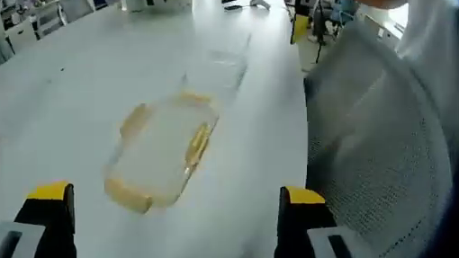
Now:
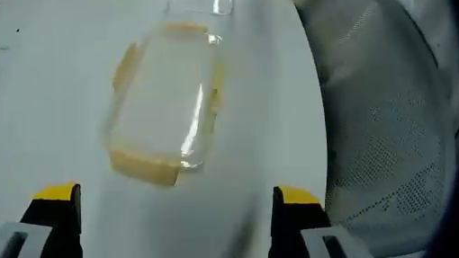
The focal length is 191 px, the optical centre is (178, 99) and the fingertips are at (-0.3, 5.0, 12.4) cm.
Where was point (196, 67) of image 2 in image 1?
[192, 129]
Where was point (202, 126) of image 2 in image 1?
[183, 173]
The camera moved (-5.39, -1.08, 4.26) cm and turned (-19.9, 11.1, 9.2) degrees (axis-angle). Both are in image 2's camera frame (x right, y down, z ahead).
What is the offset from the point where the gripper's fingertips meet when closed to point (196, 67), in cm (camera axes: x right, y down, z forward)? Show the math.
Same point in image 1: (192, 129)
Lens distortion: small
Corrected for the turn = (192, 129) rotated by (19.9, -11.1, -9.2) degrees = (154, 62)
Parallax in x = 154 − 196 = -42 px
Pixels from centre = 154 − 178 = -24 px
Depth = (focal length × move right − pixels from centre × move ahead) ÷ parallax = (191 × (-5.39) − (-24) × 4.26) ÷ (-42) = (-1029.49 − (-102.24)) ÷ (-42) = -927.25 ÷ (-42) = 22.1 cm
Right of the camera = (x − centre x) × depth ÷ focal length = (196 − 178) × 22.1 ÷ 191 = 2.1 cm
Down from the camera = (y − centre y) × depth ÷ focal length = (67 − 99) × 22.1 ÷ 191 = -3.7 cm
From the fingertips = (right, down, depth) − fingertips = (2.1, -3.7, 22.1) − (-0.3, 5.0, 12.4) = (2.4, -8.7, 9.7) cm
If I closed now, would that point be between the fingertips? no
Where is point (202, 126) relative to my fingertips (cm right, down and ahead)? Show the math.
Same point in image 1: (183, 173)
Lens distortion: small
Corrected for the turn = (183, 173) rotated by (19.9, -11.1, -9.2) degrees = (152, 105)
Parallax in x = 152 − 202 = -50 px
Pixels from centre = 152 − 178 = -26 px
Depth = (focal length × move right − pixels from centre × move ahead) ÷ parallax = (191 × (-5.39) − (-26) × 4.26) ÷ (-50) = (-1029.49 − (-110.76)) ÷ (-50) = -918.73 ÷ (-50) = 18.4 cm
Right of the camera = (x − centre x) × depth ÷ focal length = (202 − 178) × 18.4 ÷ 191 = 2.3 cm
Down from the camera = (y − centre y) × depth ÷ focal length = (126 − 99) × 18.4 ÷ 191 = 2.6 cm
From the fingertips = (right, down, depth) − fingertips = (2.3, 2.6, 18.4) − (-0.3, 5.0, 12.4) = (2.6, -2.4, 6.0) cm
If I closed now, would that point be between the fingertips? no
